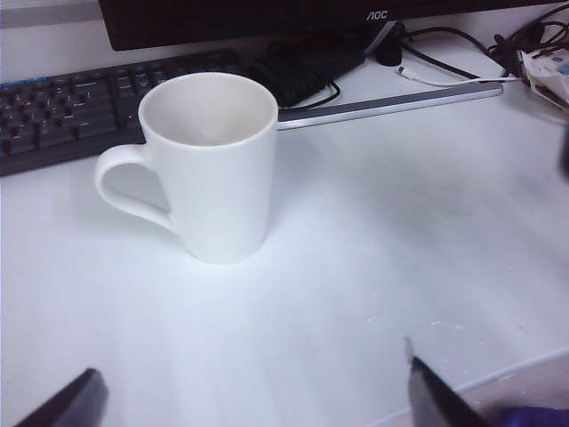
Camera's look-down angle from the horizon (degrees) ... 48
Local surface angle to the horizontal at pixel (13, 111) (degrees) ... 2
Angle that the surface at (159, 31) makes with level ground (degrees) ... 87
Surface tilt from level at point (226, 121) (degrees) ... 86
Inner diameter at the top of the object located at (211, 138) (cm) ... 7.8
